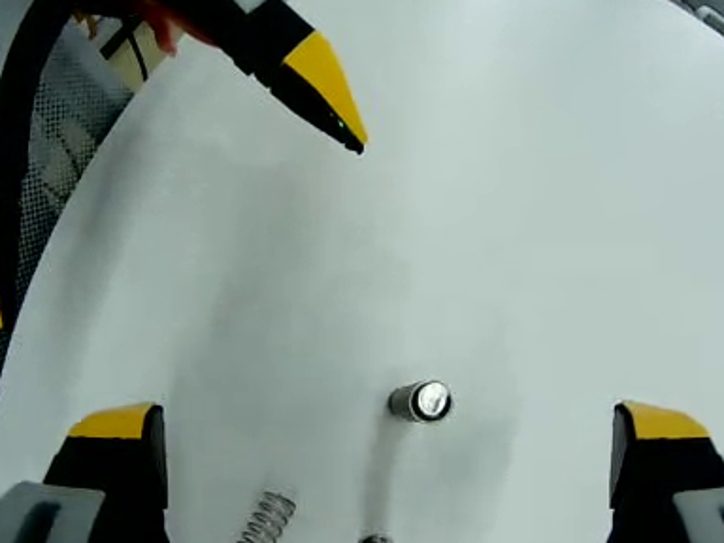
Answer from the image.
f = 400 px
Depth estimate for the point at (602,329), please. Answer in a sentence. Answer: Measured from the camera, the point at (602,329) is 0.198 m away.
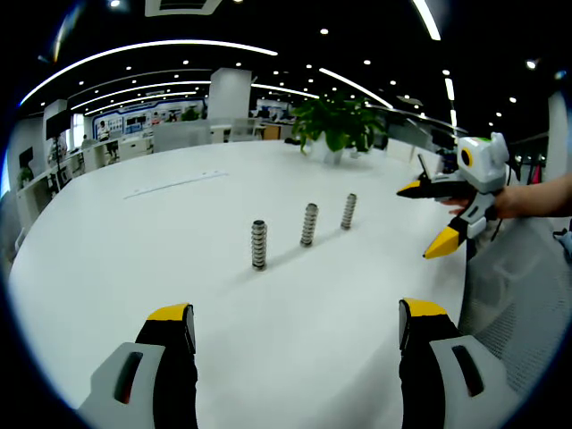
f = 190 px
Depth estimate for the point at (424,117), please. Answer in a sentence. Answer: Measured from the camera, the point at (424,117) is 4.670 m away.
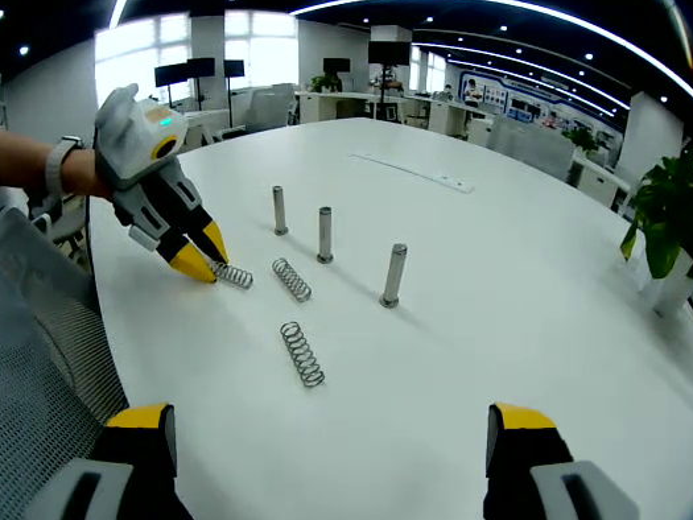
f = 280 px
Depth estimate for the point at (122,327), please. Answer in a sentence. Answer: Measured from the camera, the point at (122,327) is 0.196 m away.
